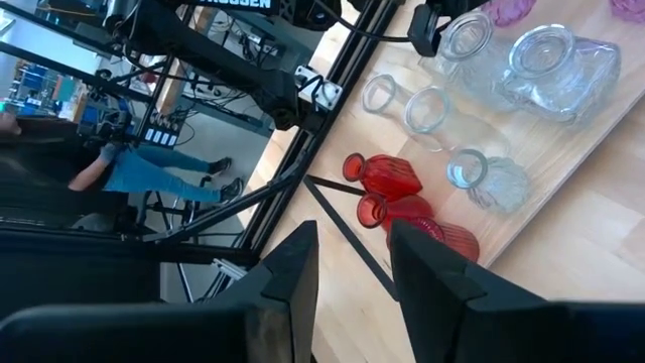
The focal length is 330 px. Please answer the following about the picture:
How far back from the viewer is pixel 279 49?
2.153 m

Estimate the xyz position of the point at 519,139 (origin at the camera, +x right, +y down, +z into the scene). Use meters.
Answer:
(0.229, -0.047, 0.376)

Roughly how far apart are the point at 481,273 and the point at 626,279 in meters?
0.373

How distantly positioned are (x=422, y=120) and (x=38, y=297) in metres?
0.624

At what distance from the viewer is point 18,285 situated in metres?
0.500

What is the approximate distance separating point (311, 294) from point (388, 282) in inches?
9.89

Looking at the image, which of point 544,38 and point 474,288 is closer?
point 474,288

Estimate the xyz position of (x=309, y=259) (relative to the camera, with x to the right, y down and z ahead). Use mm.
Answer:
(-3, 18, 77)

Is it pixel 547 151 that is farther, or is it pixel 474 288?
pixel 547 151

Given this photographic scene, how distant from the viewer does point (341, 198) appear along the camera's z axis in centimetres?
61.8

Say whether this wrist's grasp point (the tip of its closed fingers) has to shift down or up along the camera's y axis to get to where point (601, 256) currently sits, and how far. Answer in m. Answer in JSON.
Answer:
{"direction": "down", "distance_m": 0.060}

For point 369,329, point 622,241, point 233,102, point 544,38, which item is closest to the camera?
point 544,38

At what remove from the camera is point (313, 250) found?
0.084 metres

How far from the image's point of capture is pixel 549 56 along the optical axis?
0.263 meters

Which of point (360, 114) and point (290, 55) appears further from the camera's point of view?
point (290, 55)

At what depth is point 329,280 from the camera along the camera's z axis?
60.2 centimetres

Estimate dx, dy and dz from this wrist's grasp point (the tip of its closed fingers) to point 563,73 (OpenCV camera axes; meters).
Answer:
(0.187, -0.106, 0.155)

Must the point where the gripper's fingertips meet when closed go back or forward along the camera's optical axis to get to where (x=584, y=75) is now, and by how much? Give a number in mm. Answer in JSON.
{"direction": "forward", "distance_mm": 155}

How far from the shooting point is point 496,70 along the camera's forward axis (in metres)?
0.317

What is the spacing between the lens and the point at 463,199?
0.411 metres

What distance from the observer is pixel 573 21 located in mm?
360

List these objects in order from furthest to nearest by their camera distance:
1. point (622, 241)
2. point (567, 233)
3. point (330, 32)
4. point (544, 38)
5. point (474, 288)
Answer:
point (330, 32)
point (567, 233)
point (622, 241)
point (544, 38)
point (474, 288)

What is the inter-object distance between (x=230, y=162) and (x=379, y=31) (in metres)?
2.216

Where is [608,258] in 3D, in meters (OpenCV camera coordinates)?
(0.294, 0.080, 0.332)

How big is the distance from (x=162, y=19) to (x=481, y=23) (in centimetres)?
38.0

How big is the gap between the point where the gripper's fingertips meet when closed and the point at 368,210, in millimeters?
287

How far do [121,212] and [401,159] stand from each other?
9.472 ft
